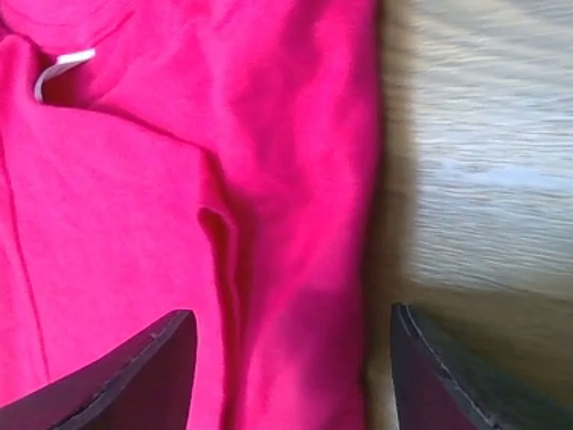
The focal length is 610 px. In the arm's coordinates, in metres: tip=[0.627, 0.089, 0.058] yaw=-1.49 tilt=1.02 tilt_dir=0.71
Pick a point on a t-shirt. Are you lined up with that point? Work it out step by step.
T-shirt: at (191, 170)
Where the gripper would land, going straight down: (324, 312)
Offset right in the image ≈ -0.049 m
Offset up in the image ≈ 0.037 m
Image right, in the arm's axes = (cos(yaw), sin(yaw)) = (cos(-1.49), sin(-1.49)) = (0.081, -0.997)
Image up, in the arm's axes = (-sin(yaw), cos(yaw)) = (0.997, 0.081)
Move = offset right · image right + offset up · image up = -0.049 · (0.081, -0.997) + 0.037 · (0.997, 0.081) = (0.033, 0.052) m
Target = tip + move = (0.627, 0.089) + (0.033, 0.052) = (0.660, 0.141) m
Distance to move = √(0.033² + 0.052²) = 0.062 m
Lined up (within 0.02 m)? 0.062 ≥ 0.02, so no
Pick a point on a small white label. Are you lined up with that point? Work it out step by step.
Small white label: at (69, 61)
Where the gripper would land, going straight down: (324, 312)
Offset right in the image ≈ -0.131 m
Offset up in the image ≈ 0.081 m
Image right, in the arm's axes = (cos(yaw), sin(yaw)) = (cos(-1.49), sin(-1.49)) = (0.081, -0.997)
Image up, in the arm's axes = (-sin(yaw), cos(yaw)) = (0.997, 0.081)
Move = offset right · image right + offset up · image up = -0.131 · (0.081, -0.997) + 0.081 · (0.997, 0.081) = (0.070, 0.137) m
Target = tip + move = (0.627, 0.089) + (0.070, 0.137) = (0.697, 0.226) m
Distance to move = √(0.070² + 0.137²) = 0.154 m
Lined up (within 0.02 m)? 0.154 ≥ 0.02, so no
